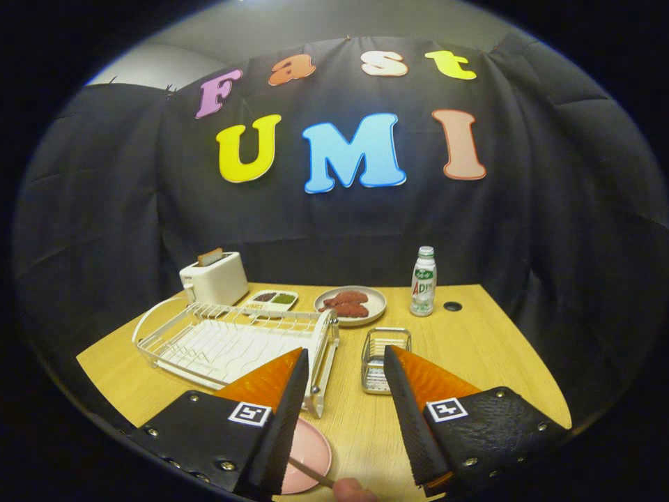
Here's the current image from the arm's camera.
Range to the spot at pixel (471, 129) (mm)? 568 millimeters
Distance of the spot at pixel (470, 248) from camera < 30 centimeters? no
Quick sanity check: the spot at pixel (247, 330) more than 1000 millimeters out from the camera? no
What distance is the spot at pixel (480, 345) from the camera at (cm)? 37.1 centimeters
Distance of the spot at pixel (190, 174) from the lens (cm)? 84.2 centimeters
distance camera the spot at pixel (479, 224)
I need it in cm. 65.3 centimeters
